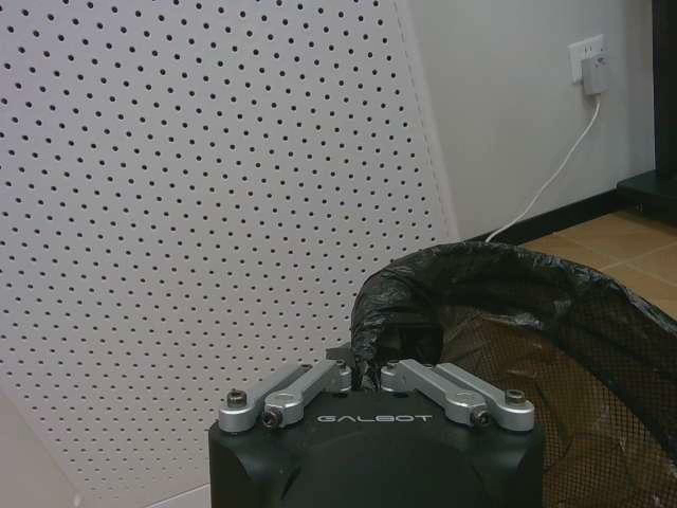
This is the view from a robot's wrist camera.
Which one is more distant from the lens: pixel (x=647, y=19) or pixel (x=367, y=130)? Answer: Pixel (x=647, y=19)
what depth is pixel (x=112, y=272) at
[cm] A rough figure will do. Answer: 42 cm
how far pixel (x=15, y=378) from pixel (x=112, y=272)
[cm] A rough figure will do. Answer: 16 cm
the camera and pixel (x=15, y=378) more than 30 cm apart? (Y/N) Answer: Y
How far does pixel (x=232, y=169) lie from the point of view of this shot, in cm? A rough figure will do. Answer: 41 cm
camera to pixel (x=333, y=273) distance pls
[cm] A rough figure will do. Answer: 46 cm
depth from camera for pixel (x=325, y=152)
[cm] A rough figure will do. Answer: 41 cm
